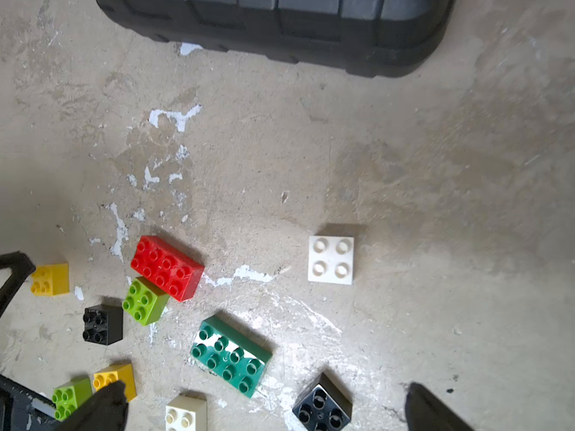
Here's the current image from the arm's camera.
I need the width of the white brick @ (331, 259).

1.3 inches

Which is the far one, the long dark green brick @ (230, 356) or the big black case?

the long dark green brick

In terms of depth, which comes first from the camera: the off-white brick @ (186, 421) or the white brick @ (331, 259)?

the white brick

